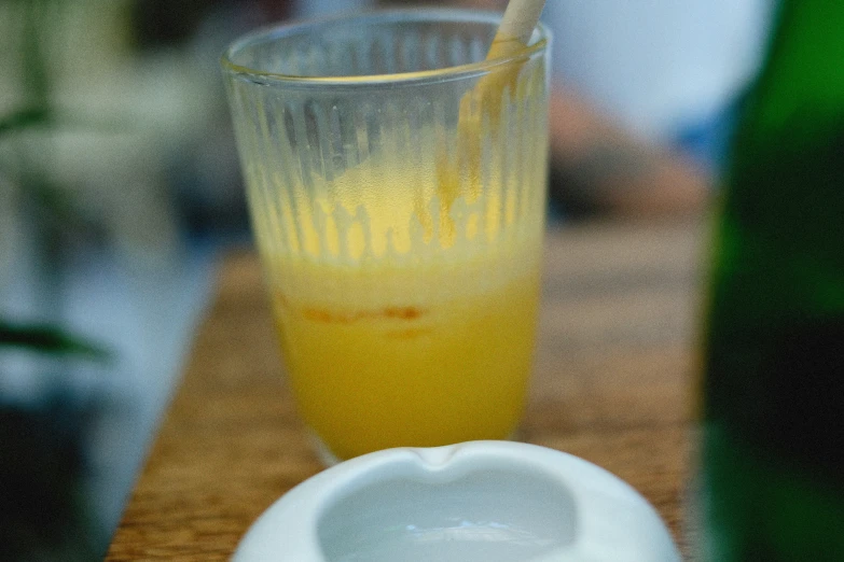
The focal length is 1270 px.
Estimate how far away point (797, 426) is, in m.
0.313
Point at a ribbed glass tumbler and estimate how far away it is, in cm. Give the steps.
Position in the image: (397, 220)
Endpoints: (374, 13), (423, 446)
Apparent size = sqrt((423 - 374)^2 + (446 - 13)^2) = 436 px
Actual size ≈ 10.7 cm
Distance from the camera = focal length * actual size / apparent size = 1270 * 10.7 / 436 = 31.2 cm
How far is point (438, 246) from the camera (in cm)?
30.4
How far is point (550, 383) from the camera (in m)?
0.378
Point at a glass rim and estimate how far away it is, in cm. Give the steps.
Position in the image: (378, 79)
Endpoints: (220, 59), (547, 40)
Apparent size = sqrt((547 - 220)^2 + (59 - 40)^2) = 328 px
Actual size ≈ 7.9 cm
Distance from the camera = focal length * actual size / apparent size = 1270 * 7.9 / 328 = 30.6 cm
